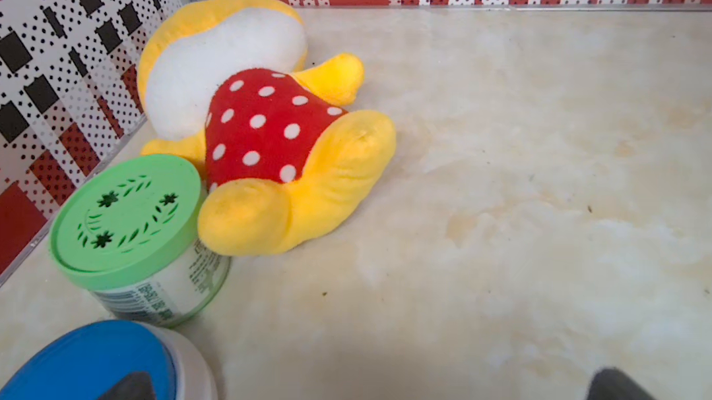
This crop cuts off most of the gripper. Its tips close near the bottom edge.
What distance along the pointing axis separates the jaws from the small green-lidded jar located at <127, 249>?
About 9.2 centimetres along the axis.
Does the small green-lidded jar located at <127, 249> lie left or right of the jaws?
Pretty sure it's left.
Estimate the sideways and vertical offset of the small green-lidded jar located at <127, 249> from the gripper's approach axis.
It's 10.6 centimetres to the left and 3.8 centimetres down.
